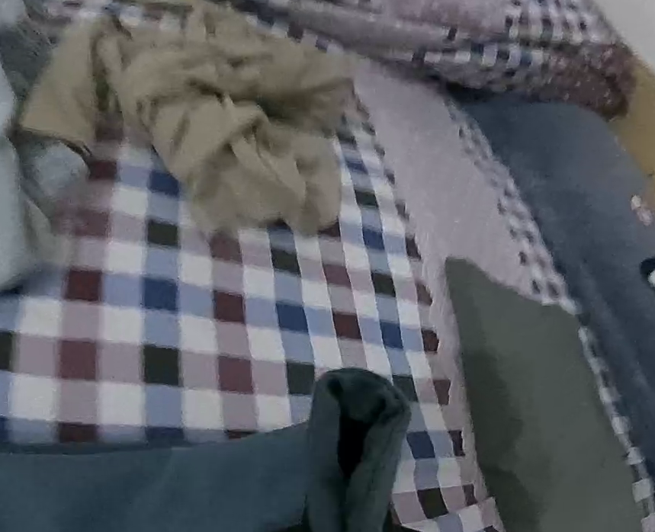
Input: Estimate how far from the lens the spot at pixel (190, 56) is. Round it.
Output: Maybe 35 centimeters.
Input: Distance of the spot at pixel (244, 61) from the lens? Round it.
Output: 39 centimeters.
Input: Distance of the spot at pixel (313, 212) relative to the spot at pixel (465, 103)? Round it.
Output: It's about 68 centimeters.
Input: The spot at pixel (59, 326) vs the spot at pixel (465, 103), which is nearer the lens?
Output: The spot at pixel (59, 326) sits closer.
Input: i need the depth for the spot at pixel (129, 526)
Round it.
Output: Roughly 18 centimeters from the viewpoint.
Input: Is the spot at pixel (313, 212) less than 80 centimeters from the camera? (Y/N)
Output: Y
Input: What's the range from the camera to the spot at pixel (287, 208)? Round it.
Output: About 36 centimeters.
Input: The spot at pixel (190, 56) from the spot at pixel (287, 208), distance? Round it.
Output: That's roughly 16 centimeters.
